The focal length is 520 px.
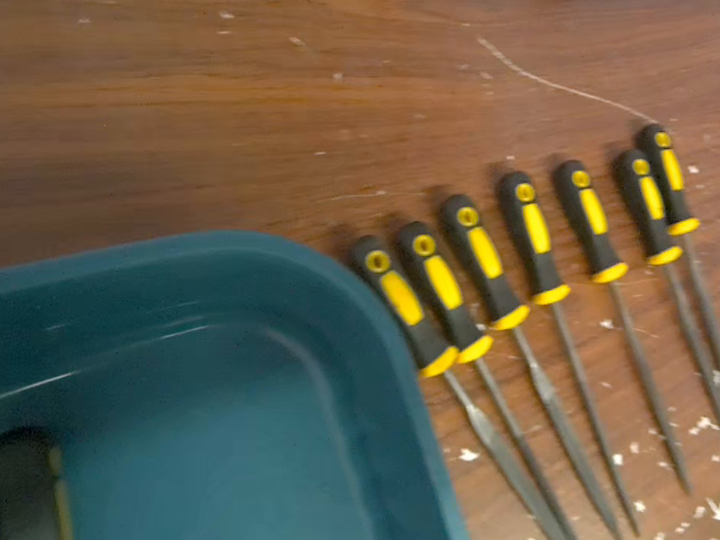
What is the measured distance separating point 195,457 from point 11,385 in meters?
0.059

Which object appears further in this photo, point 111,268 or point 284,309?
point 284,309

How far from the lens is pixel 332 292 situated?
0.551 feet

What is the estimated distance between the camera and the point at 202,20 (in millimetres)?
240

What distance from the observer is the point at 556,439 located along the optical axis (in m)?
0.234

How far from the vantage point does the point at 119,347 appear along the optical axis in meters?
0.205

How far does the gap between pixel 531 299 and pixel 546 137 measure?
8.6 cm

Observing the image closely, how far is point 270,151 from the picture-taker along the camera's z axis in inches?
9.21

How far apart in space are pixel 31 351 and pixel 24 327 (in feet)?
0.076

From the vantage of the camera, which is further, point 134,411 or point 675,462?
point 675,462

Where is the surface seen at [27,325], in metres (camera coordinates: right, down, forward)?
(-0.088, 0.014, 0.171)

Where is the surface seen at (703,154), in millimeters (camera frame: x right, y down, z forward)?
(221, -69, 296)

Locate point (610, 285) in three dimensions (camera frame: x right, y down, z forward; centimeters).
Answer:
(13.5, 0.8, 25.8)

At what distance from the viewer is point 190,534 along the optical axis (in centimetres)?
19.7

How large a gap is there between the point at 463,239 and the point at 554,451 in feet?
0.335

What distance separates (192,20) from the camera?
0.239 metres

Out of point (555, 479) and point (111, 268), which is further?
point (555, 479)

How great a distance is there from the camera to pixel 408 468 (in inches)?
6.75

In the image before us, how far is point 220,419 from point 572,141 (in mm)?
214

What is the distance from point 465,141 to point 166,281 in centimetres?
15.2

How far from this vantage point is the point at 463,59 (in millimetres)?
267

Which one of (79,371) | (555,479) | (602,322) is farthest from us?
(602,322)

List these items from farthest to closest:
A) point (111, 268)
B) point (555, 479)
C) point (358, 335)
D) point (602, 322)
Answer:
point (602, 322)
point (555, 479)
point (358, 335)
point (111, 268)
